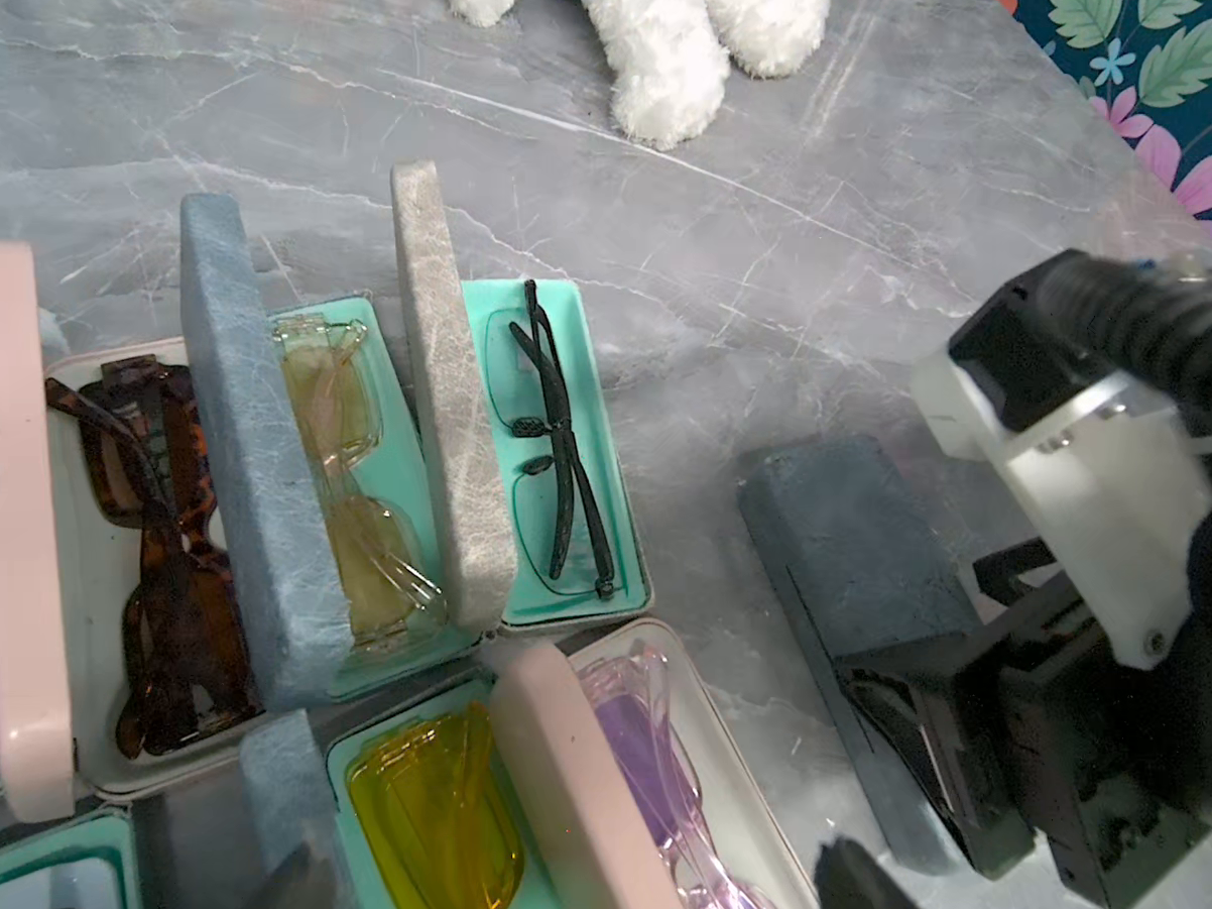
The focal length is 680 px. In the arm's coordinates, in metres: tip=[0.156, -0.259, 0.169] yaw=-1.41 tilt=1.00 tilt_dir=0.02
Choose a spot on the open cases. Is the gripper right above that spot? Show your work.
Open cases: pixel (303, 468)
Spot straight below the gripper: (498, 888)
Offset right in the picture: about -0.071 m
Offset up in the picture: about 0.102 m
Picture right, in the arm's axes = (cos(yaw), sin(yaw)) = (cos(-1.41), sin(-1.41)) = (0.160, -0.987)
Picture up, in the arm's axes = (-sin(yaw), cos(yaw)) = (0.987, 0.160)
Move = offset right * picture right + offset up * picture up = -0.071 * (0.160, -0.987) + 0.102 * (0.987, 0.160) = (0.089, 0.086) m
Goal = tip + move = (0.156, -0.259) + (0.089, 0.086) = (0.245, -0.173) m
Length of the move = sqrt(0.089^2 + 0.086^2) = 0.124 m
Lined up (within 0.02 m)? 0.124 >= 0.02, so no
